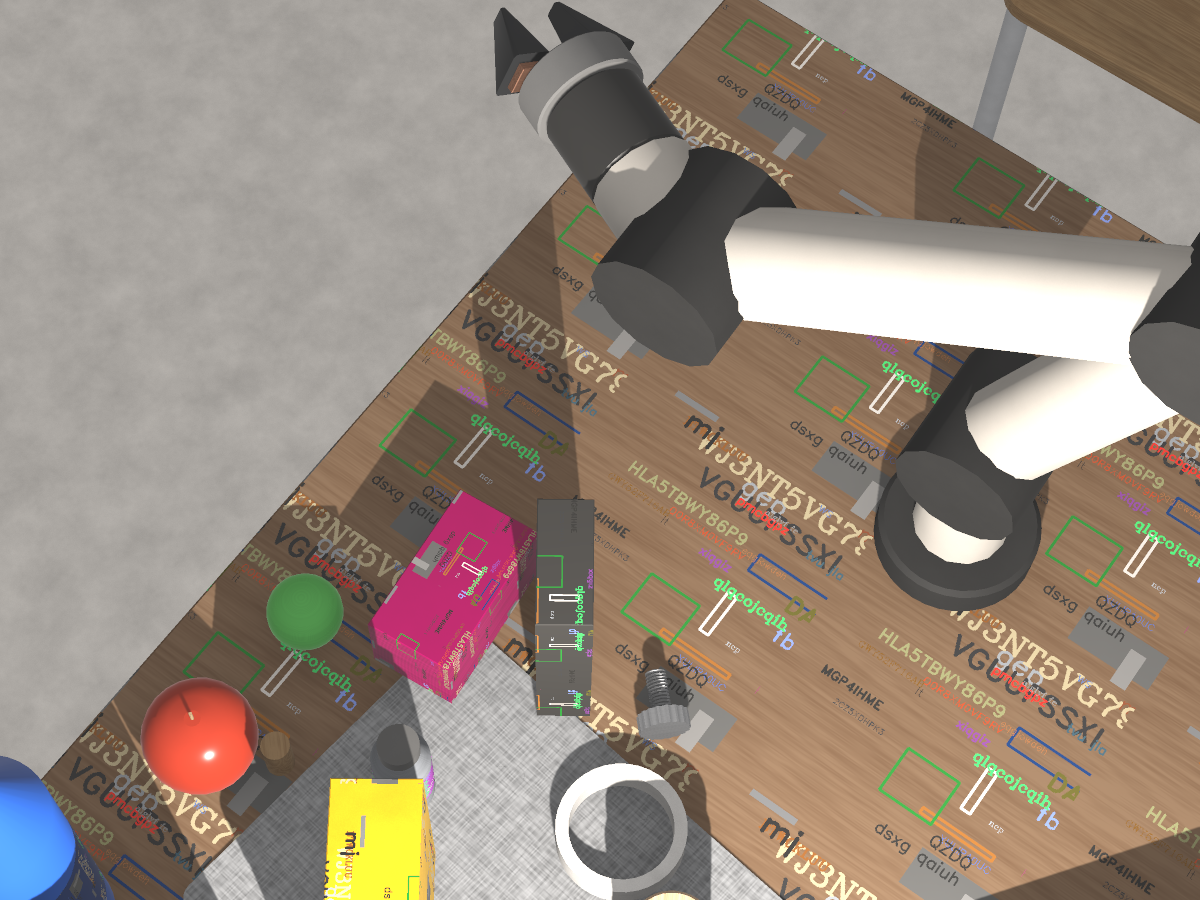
(1) How far away from the viewer does the box at (564, 606) sit? (Unit: m) Number only.
Solution: 1.6
(2) State how much farther from the camera the point at (229, 446) is than the bottle at (403, 757). (Unit: m) Number only.
Solution: 1.2
(3) quick q: the bolt at (661, 710) under 0.8 metres from the cam?
Solution: No
(4) Find the distance between the point at (780, 809) and the bolt at (661, 710). (Unit: m) Number only.
Solution: 0.1
